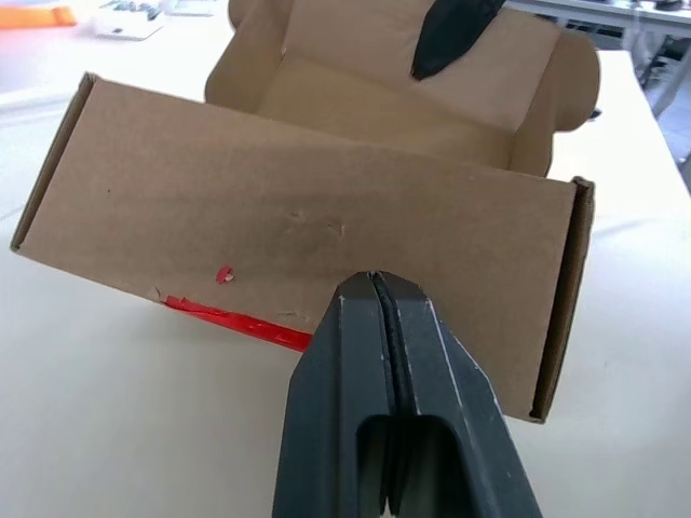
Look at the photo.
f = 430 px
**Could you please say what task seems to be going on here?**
Handling an open cardboard box

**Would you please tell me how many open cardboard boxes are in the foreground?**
One open box

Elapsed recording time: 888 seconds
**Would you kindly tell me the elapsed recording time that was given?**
The elapsed recording time is 888 seconds.

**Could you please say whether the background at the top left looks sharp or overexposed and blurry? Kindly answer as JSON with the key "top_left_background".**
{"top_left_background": "overexposed and blurry"}

**how far is it the point at (x=401, y=225) to the box seen at (x=302, y=233)
[inches] Digits only.**
1.0

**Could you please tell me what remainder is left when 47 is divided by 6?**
A remainder of 5

